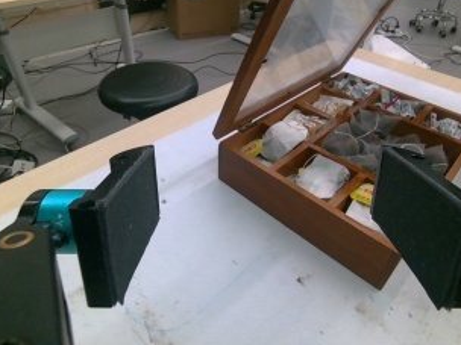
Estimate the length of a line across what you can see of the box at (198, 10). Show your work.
Actual size: about 55.5 cm
Endpoints: (167, 10), (238, 10)
Size in pixels = 238 - 167 = 71 px
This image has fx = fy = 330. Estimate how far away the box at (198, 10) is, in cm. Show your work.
Distance = focal length * actual size / size in pixels = 330 * 55.5 / 71 = 258.0 cm
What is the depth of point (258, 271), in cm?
28.1
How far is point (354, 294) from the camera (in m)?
0.268
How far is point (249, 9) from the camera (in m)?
2.998
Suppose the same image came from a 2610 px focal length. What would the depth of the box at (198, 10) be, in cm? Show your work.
Distance = focal length * actual size / size in pixels = 2610 * 55.5 / 71 = 2040.2 cm
